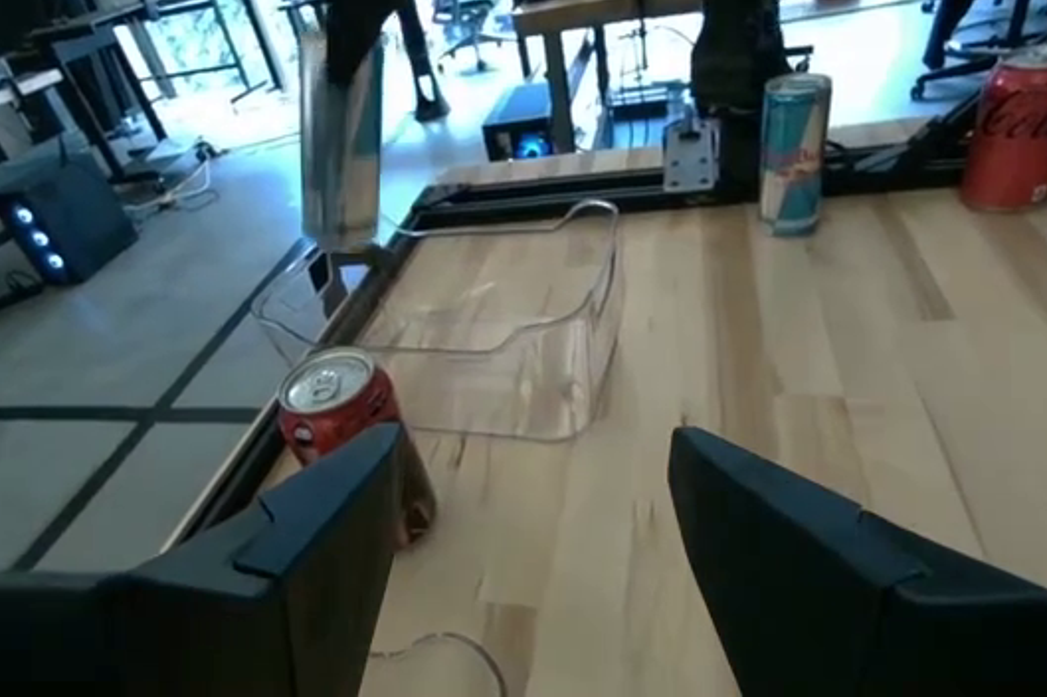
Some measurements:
Which direction, left or right as seen in the image, should the red can located at (1040, 80) be nudged to get it farther from the silver-and-blue soda can located at (798, 92)?
(a) right
(b) left
a

To switch this shot from landscape to portrait, suppose you rotate it a quarter turn to the right, clockwise. Would the silver-and-blue soda can located at (798, 92) then sit below or above the silver can located at (341, 113)?
(a) below
(b) above
a

Which direction, left or right in the image, do you nudge the silver can located at (341, 113) to move it farther from the red can located at (1040, 80)?
(a) right
(b) left
b

